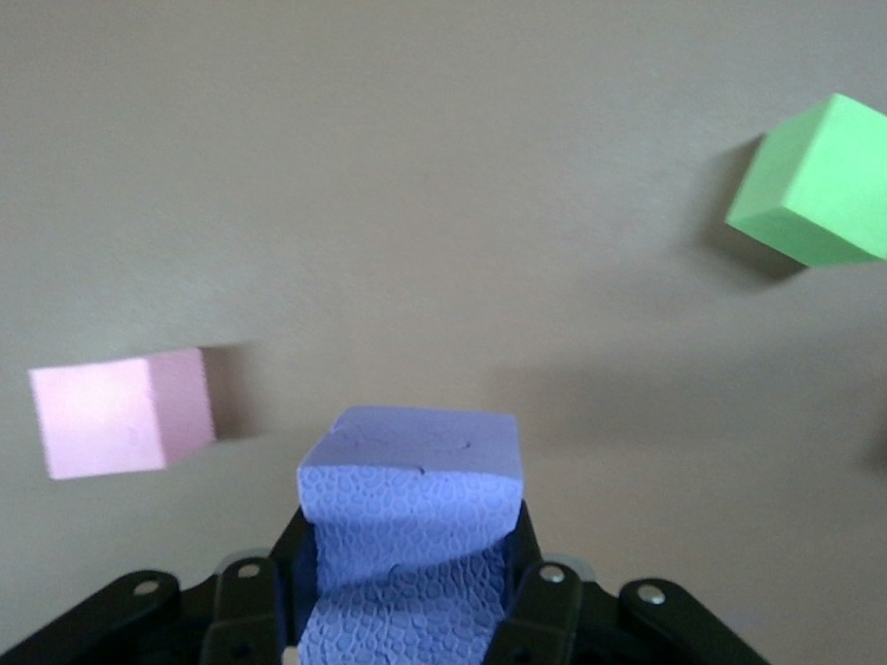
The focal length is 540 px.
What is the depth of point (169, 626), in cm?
10.3
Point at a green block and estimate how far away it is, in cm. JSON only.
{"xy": [811, 197], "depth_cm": 25.2}
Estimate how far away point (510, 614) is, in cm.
9.5
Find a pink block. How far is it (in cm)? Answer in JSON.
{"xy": [133, 414], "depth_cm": 27.9}
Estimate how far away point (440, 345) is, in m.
0.33
